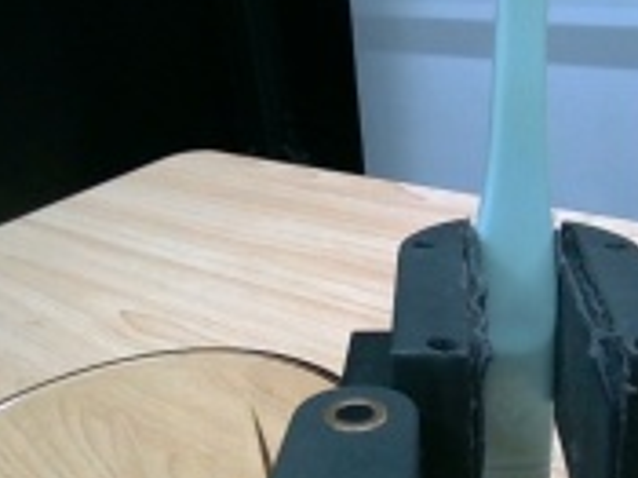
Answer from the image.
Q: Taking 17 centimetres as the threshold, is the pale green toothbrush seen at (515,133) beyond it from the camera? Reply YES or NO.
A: NO.
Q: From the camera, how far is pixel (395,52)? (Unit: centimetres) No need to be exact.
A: 169 centimetres.
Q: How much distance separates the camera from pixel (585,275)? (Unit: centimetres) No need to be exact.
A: 9 centimetres.
